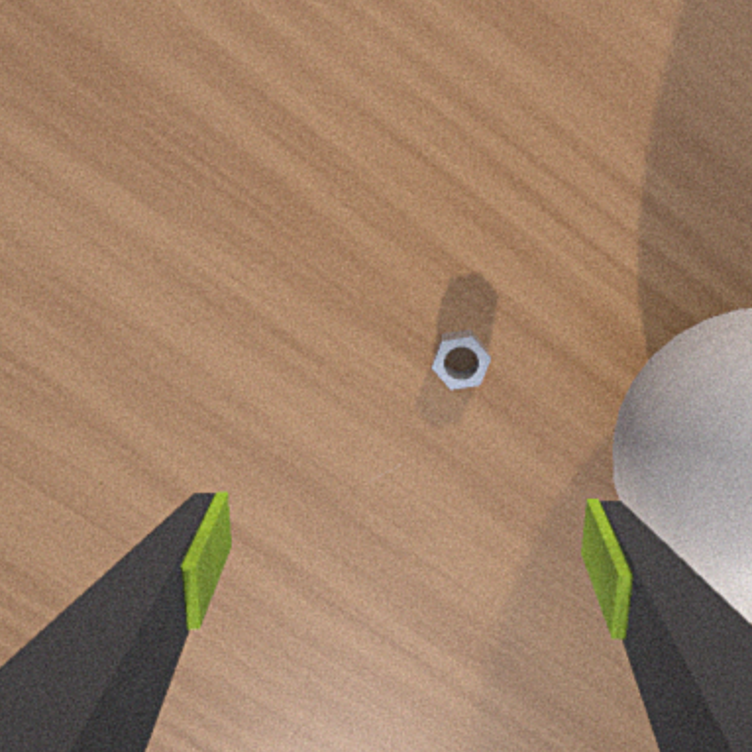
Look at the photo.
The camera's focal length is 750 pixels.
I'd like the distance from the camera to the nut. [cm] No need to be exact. Somewhere near 19 cm.
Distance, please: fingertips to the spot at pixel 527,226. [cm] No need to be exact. Distance is 8 cm.
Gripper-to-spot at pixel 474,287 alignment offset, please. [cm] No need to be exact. You'd go 2 cm right and 3 cm up.
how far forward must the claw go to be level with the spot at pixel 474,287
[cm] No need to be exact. Approximately 6 cm.
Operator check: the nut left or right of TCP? For the nut, it's right.
